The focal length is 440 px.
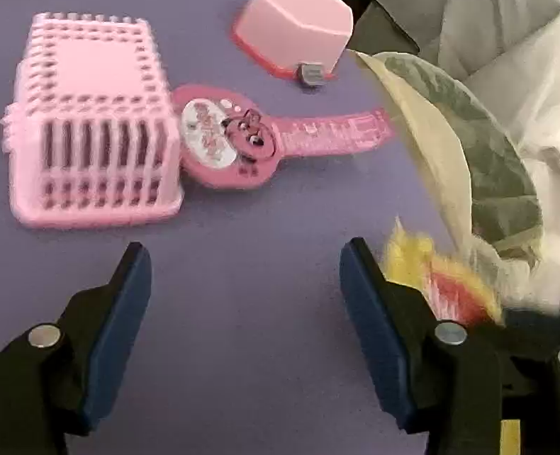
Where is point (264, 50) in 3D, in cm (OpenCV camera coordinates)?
(-0.7, -9.3, 21.6)

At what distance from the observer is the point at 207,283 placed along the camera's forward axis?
149 millimetres

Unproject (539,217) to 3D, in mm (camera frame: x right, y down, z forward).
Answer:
(230, 1, 338)

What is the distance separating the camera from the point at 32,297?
11.8cm

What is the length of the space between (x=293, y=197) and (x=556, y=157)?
0.588 m

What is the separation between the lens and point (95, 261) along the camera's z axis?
134mm

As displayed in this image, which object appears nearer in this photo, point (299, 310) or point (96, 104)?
point (96, 104)

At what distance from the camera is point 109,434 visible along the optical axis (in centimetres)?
11.1

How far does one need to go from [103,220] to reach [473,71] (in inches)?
16.64

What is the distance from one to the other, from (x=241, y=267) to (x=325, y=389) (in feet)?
0.179

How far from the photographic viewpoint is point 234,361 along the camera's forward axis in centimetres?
14.0

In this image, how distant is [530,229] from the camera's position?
33.5 centimetres

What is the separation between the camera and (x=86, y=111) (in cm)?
11.4

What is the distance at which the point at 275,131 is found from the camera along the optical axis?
0.564ft

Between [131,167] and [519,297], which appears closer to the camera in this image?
[131,167]

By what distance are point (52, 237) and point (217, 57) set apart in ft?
0.428

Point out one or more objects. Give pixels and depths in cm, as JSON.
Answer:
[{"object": "smooth pink faceted box", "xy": [294, 25], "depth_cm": 20.0}, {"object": "pink lattice basket", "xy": [88, 127], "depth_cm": 11.4}]

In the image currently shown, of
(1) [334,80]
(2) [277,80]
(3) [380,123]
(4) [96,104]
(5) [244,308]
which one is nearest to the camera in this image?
(4) [96,104]
